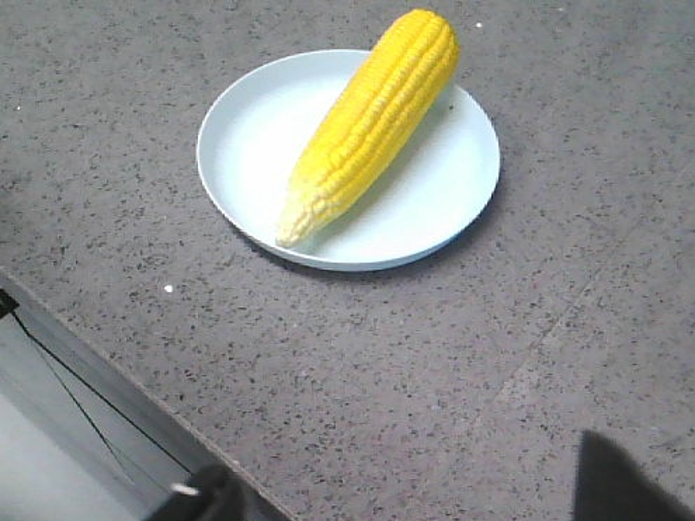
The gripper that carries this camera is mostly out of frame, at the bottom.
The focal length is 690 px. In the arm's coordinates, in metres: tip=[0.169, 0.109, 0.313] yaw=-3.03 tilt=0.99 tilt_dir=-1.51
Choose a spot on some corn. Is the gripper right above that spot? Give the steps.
Corn: at (371, 120)
Spot straight below the gripper: below the image
Offset right in the image ≈ -0.009 m
Offset up in the image ≈ 0.284 m
Image right, in the arm's axes = (cos(yaw), sin(yaw)) = (cos(-3.03), sin(-3.03)) = (-0.994, -0.111)
Image up, in the arm's axes = (-sin(yaw), cos(yaw)) = (0.111, -0.994)
Move = offset right × image right + offset up × image up = -0.009 × (-0.994, -0.111) + 0.284 × (0.111, -0.994) = (0.040, -0.281) m
New position = tip + move = (0.169, 0.109) + (0.040, -0.281) = (0.209, -0.172) m
Distance to move = √(0.040² + (-0.281)²) = 0.284 m
Lined up (within 0.02 m)? 0.284 ≥ 0.02, so no
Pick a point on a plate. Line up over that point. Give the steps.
Plate: at (259, 125)
Spot straight below the gripper: below the image
Offset right in the image ≈ -0.083 m
Offset up in the image ≈ 0.328 m
Image right, in the arm's axes = (cos(yaw), sin(yaw)) = (cos(-3.03), sin(-3.03)) = (-0.994, -0.111)
Image up, in the arm's axes = (-sin(yaw), cos(yaw)) = (0.111, -0.994)
Move = offset right × image right + offset up × image up = -0.083 × (-0.994, -0.111) + 0.328 × (0.111, -0.994) = (0.119, -0.317) m
New position = tip + move = (0.169, 0.109) + (0.119, -0.317) = (0.288, -0.208) m
Distance to move = √(0.119² + (-0.317)²) = 0.339 m
Lined up before the move (within 0.02 m)? 0.339 ≥ 0.02, so no
